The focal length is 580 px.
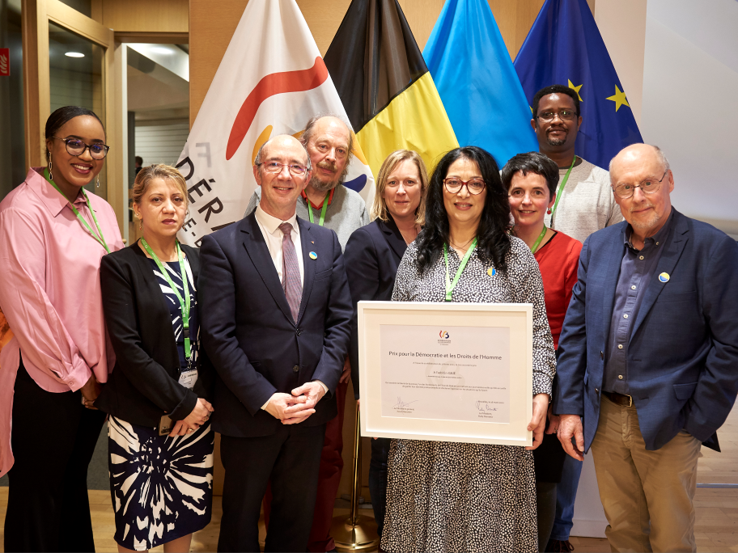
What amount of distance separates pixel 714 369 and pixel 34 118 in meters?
4.10

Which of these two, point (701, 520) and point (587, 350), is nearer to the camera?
point (587, 350)

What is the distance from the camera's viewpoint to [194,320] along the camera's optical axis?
1926 mm

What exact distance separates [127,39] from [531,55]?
3.71m

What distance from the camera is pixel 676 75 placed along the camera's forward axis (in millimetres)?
4497

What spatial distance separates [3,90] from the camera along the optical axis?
12.3 feet

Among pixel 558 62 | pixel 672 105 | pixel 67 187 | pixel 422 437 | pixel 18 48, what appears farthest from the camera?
pixel 672 105

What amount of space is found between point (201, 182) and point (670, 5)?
11.7 ft

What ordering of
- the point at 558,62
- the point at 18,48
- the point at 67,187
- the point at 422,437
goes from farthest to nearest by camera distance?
1. the point at 18,48
2. the point at 558,62
3. the point at 67,187
4. the point at 422,437

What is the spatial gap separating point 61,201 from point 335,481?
1512 millimetres

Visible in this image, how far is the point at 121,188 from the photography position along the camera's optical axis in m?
4.89

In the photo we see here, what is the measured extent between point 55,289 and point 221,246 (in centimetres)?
60

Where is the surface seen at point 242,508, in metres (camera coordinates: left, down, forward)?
(0.41, 0.75, 1.87)

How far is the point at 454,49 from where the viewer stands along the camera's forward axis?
2.83m

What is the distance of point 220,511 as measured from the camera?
2.87m

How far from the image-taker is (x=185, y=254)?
2.01 meters

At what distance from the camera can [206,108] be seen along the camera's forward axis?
273 cm

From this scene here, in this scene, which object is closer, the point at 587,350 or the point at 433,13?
the point at 587,350

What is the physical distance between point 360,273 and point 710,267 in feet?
3.67

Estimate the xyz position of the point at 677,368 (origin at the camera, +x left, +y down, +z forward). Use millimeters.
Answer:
(-925, 275, 1722)

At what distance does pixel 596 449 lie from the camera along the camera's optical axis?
1.92 meters

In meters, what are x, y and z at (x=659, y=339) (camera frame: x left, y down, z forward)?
(-0.87, 0.19, 1.72)
